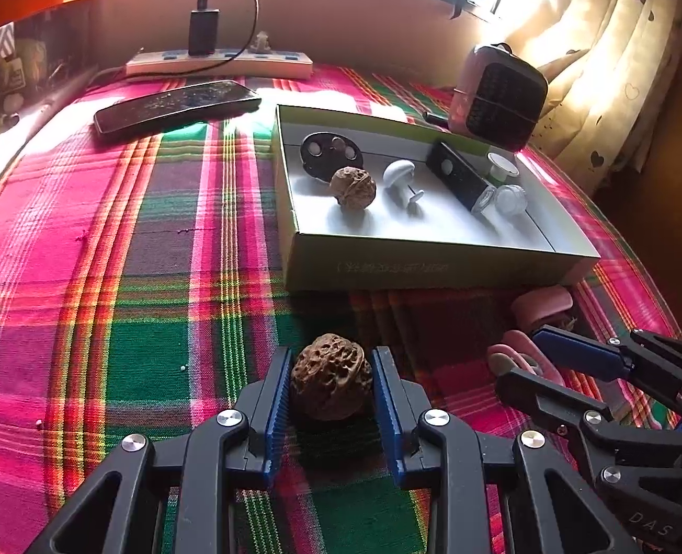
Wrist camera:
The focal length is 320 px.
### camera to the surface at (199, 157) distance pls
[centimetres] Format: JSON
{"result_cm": 20.5}

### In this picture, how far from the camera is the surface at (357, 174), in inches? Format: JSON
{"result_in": 7.3}

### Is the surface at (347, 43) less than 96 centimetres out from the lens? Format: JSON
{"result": true}

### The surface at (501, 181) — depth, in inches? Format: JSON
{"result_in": 10.4}

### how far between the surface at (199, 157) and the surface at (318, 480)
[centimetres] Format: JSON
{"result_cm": 21.4}

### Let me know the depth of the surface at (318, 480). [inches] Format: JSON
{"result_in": 4.0}

